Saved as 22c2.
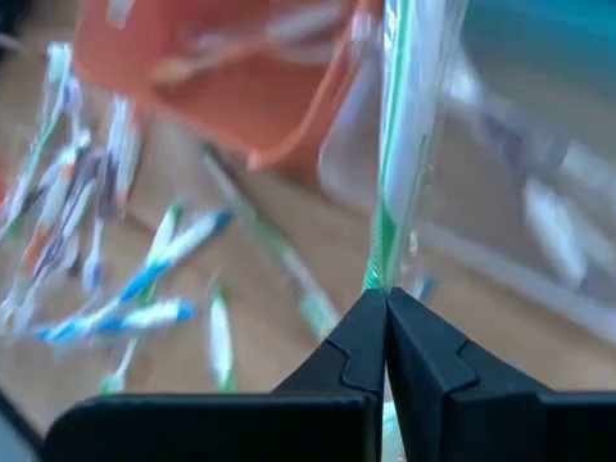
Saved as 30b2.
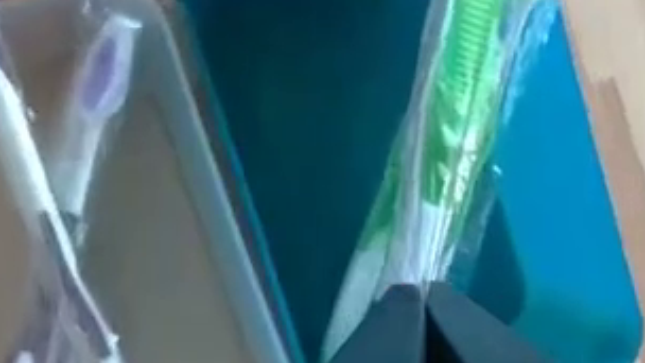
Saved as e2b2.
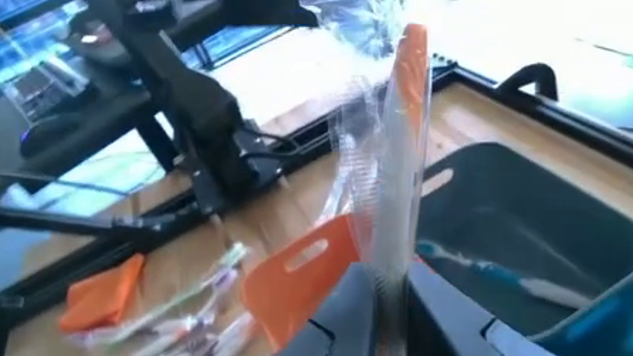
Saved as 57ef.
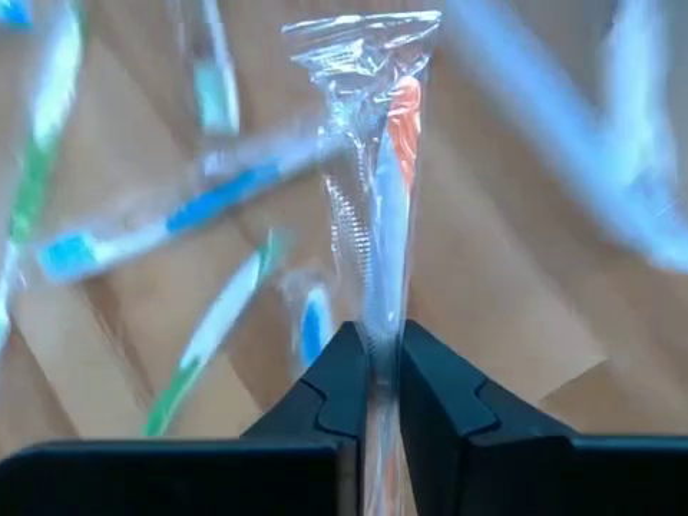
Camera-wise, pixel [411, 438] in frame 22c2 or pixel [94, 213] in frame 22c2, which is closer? Pixel [411, 438] in frame 22c2.
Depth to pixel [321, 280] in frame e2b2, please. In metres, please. About 0.458 m.
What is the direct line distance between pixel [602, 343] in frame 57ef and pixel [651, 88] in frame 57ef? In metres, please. About 0.099 m.
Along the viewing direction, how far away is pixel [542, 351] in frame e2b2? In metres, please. About 0.061 m.
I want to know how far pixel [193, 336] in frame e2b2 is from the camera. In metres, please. About 0.480 m.
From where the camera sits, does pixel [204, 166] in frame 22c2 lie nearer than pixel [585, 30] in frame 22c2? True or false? False.
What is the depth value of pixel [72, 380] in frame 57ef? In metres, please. About 0.226 m.
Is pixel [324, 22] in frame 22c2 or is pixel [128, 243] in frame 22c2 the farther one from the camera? Pixel [128, 243] in frame 22c2.
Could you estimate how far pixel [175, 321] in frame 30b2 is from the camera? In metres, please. About 0.272 m.
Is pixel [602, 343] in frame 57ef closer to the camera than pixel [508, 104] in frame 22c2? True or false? True.
